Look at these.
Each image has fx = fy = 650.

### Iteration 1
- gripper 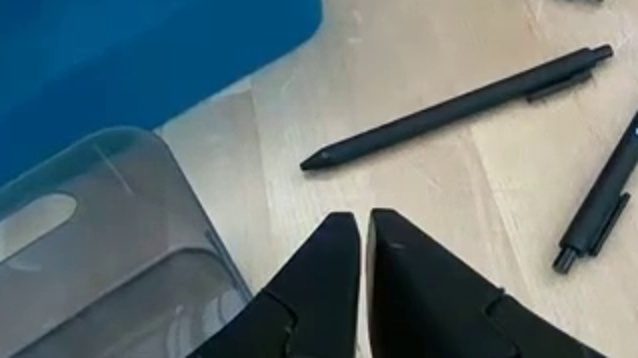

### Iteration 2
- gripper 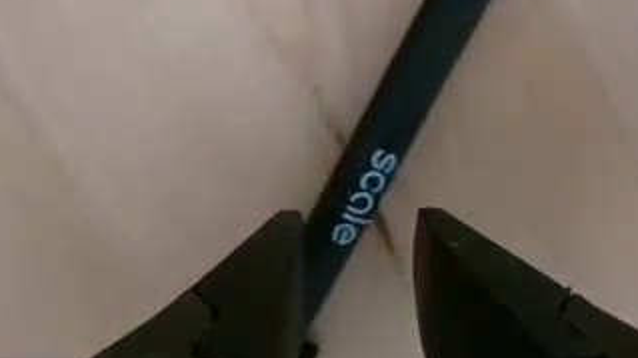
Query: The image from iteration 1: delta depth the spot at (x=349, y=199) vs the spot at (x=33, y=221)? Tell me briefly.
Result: That's about 38 mm.
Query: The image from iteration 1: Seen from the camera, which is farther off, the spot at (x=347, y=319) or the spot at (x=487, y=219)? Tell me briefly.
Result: Probably the spot at (x=487, y=219).
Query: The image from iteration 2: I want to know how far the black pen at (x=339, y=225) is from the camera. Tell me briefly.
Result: Its depth is about 115 mm.
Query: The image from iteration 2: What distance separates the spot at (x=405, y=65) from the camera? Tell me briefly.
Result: 109 mm, roughly.
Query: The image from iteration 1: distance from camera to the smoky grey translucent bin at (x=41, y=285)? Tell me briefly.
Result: Somewhere near 257 mm.
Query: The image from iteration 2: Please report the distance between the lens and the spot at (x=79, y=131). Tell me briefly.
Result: 126 mm from the camera.
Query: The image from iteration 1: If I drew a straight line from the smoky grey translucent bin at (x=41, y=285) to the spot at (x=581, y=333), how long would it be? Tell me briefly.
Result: Just about 204 mm.
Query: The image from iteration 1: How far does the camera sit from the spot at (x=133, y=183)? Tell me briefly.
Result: The camera is 238 mm from the spot at (x=133, y=183).
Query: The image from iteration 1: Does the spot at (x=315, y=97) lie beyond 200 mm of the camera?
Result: yes
